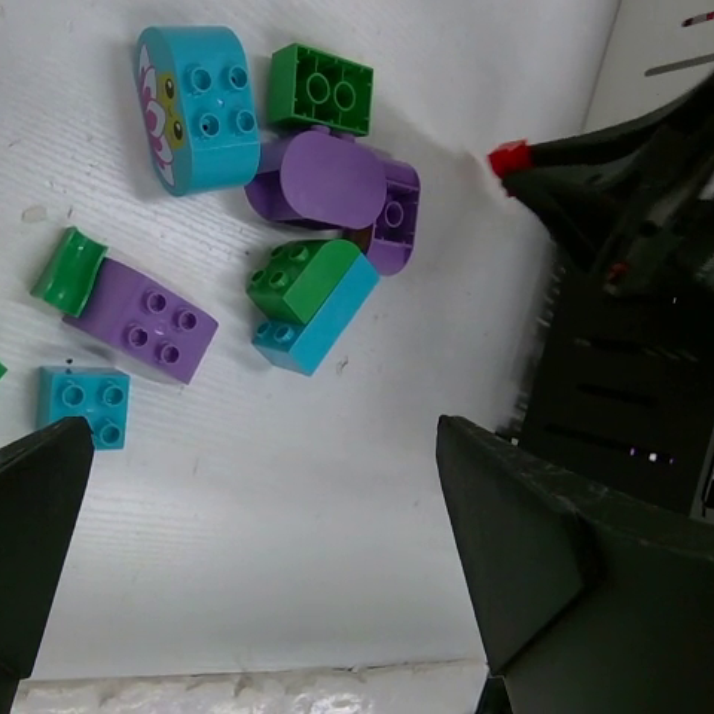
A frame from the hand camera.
Measured along the camera's axes, the move that sends the cyan block @ (94, 394) to where the green brick @ (302, 271) is comes to 84mm right, 54mm up and 33mm forward.
The move from the cyan block @ (94, 394) to the blue lego @ (197, 103) in camera left/right, up/down and forward/back is 43mm right, 109mm up and 16mm back.
